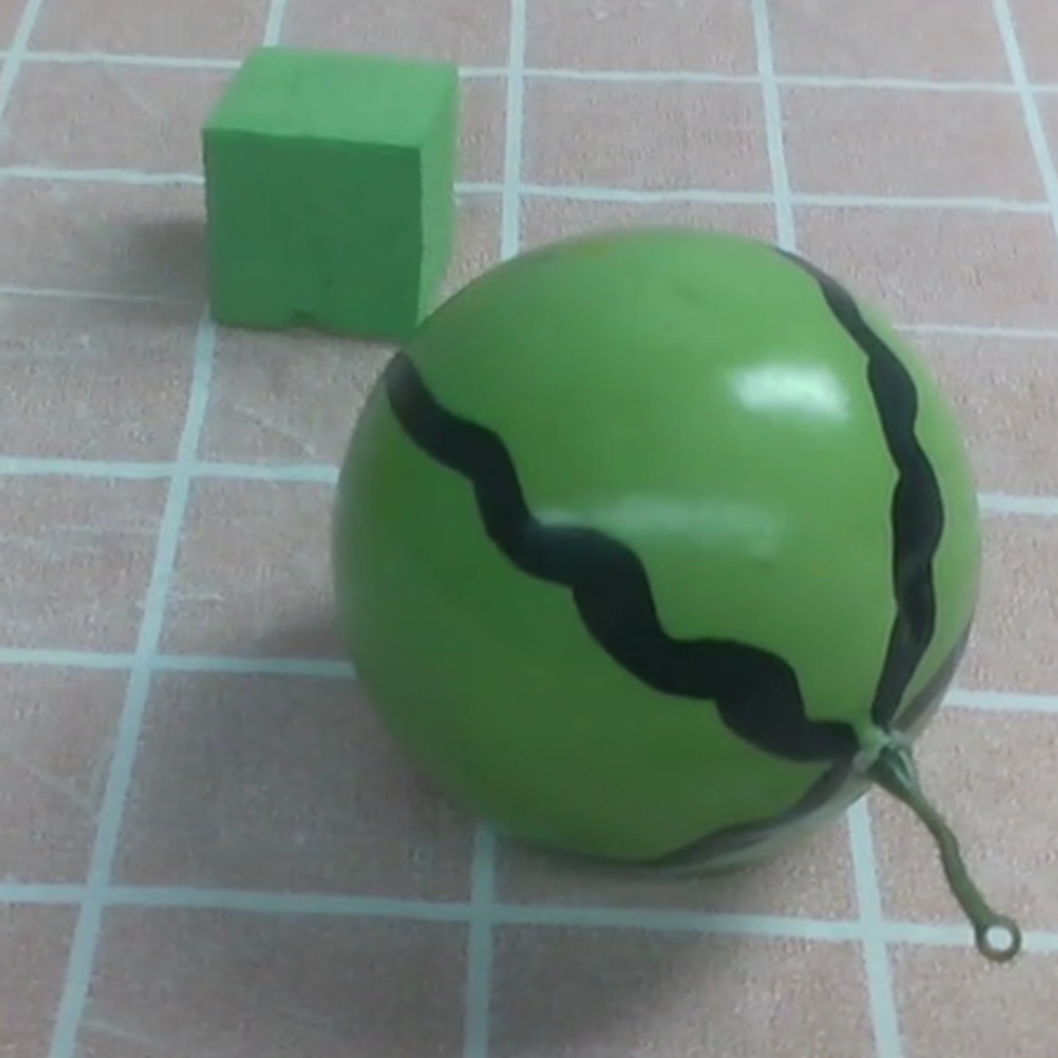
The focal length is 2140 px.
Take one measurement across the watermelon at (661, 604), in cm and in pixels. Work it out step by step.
Real span ≈ 7.3 cm
Endpoints: (625, 233), (688, 867)
Apparent span = sqrt((688 - 625)^2 + (867 - 233)^2) = 637 px
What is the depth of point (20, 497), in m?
0.327
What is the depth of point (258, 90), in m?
0.336
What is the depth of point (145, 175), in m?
0.390
